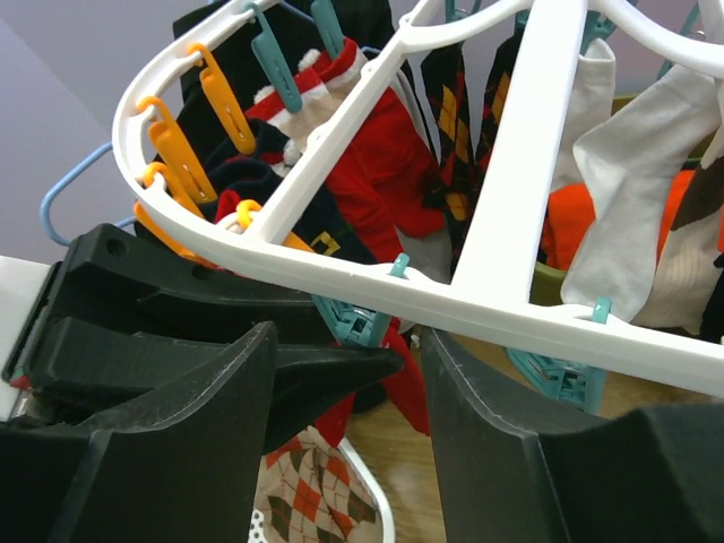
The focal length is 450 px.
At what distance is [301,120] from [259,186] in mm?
92

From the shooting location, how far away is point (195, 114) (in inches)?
12.83

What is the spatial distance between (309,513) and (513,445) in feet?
1.733

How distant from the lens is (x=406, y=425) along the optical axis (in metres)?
0.566

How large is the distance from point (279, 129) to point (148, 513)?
31.8 centimetres

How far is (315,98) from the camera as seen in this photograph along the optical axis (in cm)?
35.6

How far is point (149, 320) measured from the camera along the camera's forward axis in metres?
0.172

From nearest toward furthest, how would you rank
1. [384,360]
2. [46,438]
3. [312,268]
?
[46,438] < [312,268] < [384,360]

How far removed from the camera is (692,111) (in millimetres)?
348

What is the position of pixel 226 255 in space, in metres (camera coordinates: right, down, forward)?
(-0.049, -0.007, 0.156)

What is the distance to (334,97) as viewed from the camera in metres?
0.368

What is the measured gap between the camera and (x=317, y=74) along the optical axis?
358 millimetres

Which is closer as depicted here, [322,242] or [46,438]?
[46,438]

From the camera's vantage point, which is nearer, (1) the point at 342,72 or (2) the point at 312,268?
(2) the point at 312,268

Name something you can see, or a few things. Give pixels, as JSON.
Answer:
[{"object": "red sock", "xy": [405, 386]}]

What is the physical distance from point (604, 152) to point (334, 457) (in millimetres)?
445

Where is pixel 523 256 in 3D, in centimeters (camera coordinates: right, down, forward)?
(4.8, -0.5, 13.6)

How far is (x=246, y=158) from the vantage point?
1.001 ft
